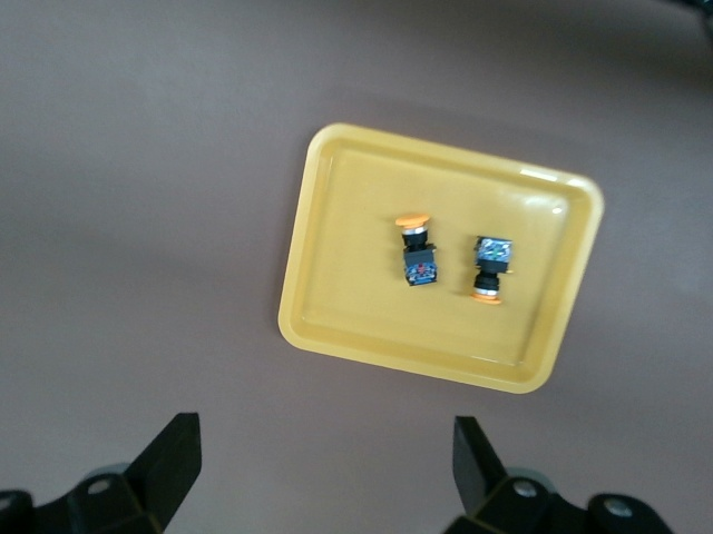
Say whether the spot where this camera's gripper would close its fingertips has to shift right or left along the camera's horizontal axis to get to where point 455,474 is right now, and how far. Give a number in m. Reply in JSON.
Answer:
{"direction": "right", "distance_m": 0.043}

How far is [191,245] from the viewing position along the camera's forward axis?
1.719 ft

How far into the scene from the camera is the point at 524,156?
0.49m

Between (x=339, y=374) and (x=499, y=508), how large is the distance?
46.3 cm

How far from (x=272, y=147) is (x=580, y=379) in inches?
18.74

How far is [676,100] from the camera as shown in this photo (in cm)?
47.5

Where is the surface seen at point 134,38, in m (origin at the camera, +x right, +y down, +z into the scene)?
(-0.253, -0.259, 0.480)

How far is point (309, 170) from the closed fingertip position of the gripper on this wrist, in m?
0.35

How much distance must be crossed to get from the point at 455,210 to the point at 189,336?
36.5 centimetres

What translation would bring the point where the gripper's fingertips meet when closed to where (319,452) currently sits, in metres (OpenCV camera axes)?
(-0.043, 0.185, 0.409)

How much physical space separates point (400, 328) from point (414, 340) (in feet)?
0.08

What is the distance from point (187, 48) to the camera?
48.0 centimetres

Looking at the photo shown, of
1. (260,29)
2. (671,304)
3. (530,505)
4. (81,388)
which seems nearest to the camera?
(530,505)

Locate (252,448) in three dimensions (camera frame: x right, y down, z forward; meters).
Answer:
(-0.143, 0.242, 0.575)

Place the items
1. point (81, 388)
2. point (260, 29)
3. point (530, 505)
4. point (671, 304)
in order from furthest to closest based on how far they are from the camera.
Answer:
point (81, 388)
point (671, 304)
point (260, 29)
point (530, 505)

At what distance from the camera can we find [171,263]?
529 millimetres

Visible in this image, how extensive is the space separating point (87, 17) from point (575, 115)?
0.56 meters

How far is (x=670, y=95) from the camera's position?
0.47 m

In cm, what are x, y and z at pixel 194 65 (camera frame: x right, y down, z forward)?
(-18.6, -23.1, 48.3)

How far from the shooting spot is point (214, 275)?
1.740ft

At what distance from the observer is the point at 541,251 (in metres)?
0.51

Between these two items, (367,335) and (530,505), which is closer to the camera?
(530,505)

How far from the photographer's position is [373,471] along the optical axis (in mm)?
575

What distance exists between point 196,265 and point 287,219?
12.8 cm

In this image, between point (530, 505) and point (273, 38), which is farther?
point (273, 38)

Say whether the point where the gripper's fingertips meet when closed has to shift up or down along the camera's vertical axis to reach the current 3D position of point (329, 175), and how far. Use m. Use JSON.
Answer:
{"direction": "up", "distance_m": 0.169}
